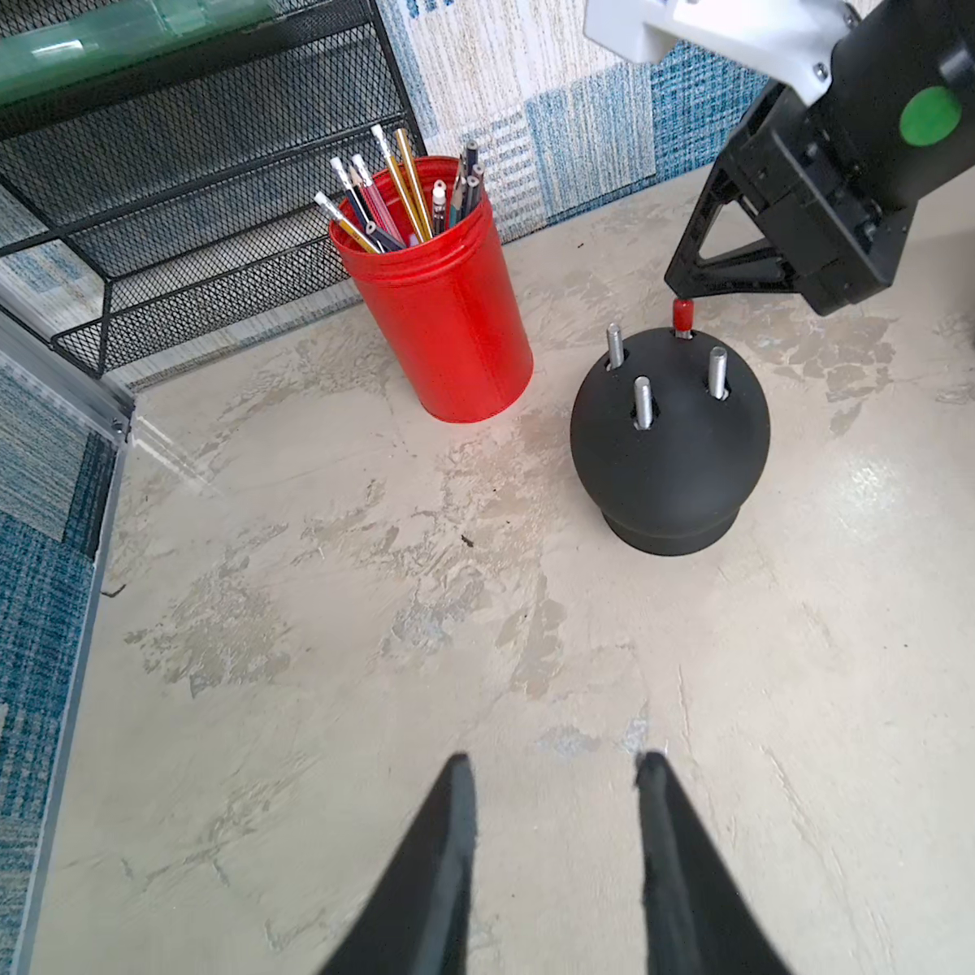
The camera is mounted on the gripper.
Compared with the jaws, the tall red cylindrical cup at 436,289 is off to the left.
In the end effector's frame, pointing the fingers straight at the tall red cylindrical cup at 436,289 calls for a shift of 7.9 centimetres to the left and 2.9 centimetres up.
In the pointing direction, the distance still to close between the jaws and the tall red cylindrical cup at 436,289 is 30.0 centimetres.
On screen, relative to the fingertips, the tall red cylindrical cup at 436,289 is higher.
